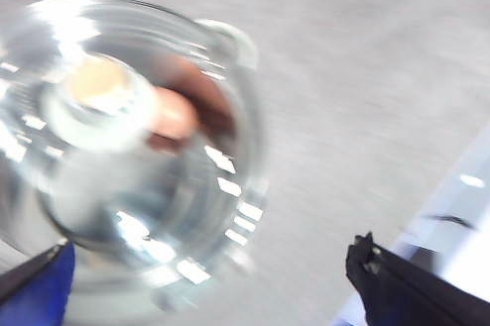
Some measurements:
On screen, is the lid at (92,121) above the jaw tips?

Yes.

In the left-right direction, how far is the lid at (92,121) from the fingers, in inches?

3.1 inches left.

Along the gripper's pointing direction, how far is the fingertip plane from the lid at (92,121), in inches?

6.8 inches.

